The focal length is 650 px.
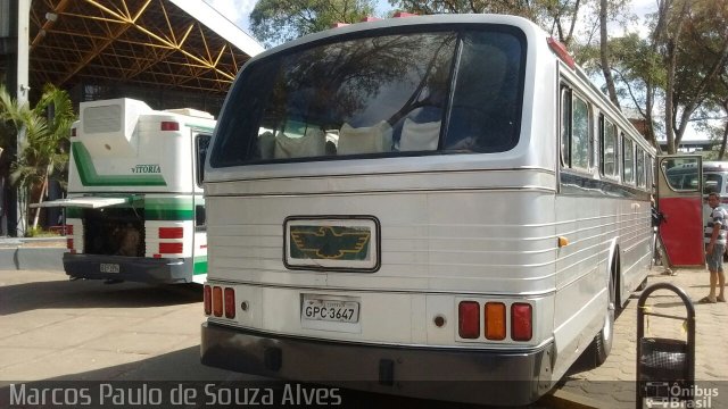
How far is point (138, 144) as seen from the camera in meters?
8.95

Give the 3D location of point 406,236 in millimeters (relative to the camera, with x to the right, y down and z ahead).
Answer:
(248, 188, 3801)

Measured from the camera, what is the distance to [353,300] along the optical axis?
398cm

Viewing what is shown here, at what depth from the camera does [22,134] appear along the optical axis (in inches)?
607

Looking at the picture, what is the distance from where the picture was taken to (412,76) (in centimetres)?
412

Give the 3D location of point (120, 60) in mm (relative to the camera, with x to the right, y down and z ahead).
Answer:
(-9451, -5574, 25344)

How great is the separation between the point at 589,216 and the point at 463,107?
5.74 ft

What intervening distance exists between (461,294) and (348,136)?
1246 mm

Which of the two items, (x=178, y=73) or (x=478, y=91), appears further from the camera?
(x=178, y=73)

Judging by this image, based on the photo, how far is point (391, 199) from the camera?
3.83 meters

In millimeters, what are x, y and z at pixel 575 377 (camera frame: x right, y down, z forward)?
(1830, 1505, 5676)

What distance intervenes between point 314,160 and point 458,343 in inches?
57.0

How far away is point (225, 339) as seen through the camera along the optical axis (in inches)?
174

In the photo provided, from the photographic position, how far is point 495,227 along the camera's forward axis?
358 centimetres

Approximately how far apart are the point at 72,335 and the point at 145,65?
779 inches

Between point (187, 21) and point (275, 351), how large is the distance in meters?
19.0

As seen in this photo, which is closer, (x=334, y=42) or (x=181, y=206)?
(x=334, y=42)

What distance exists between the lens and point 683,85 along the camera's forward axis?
29438mm

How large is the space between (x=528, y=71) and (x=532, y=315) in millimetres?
1385

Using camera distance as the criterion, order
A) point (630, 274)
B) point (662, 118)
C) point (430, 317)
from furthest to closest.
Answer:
1. point (662, 118)
2. point (630, 274)
3. point (430, 317)

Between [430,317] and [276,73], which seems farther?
[276,73]

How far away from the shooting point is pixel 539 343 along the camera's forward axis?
3.62m

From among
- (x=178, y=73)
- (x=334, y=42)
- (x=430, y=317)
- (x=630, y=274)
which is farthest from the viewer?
(x=178, y=73)
